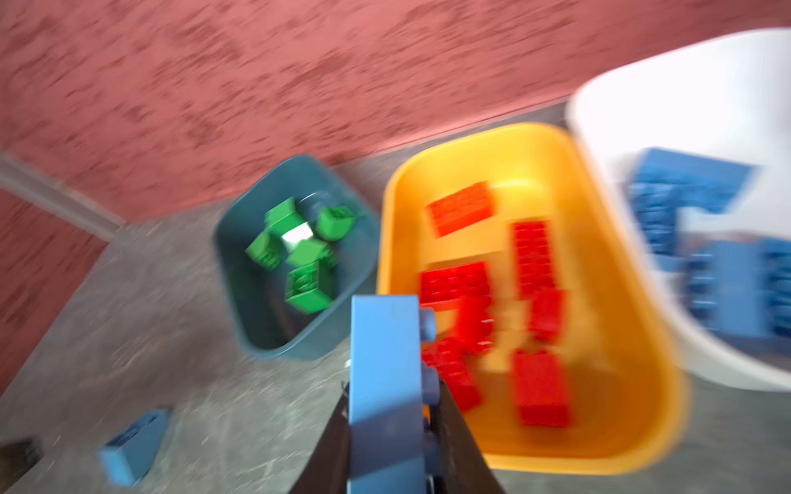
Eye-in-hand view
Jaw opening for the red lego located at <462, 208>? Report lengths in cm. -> 3.6 centimetres
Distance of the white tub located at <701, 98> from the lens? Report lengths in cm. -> 25.0 centimetres
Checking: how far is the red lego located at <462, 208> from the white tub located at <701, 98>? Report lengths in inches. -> 9.0 inches
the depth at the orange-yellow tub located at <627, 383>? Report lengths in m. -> 0.171 metres
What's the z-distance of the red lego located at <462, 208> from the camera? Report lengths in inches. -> 11.2 inches
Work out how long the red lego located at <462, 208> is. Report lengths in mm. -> 63 millimetres
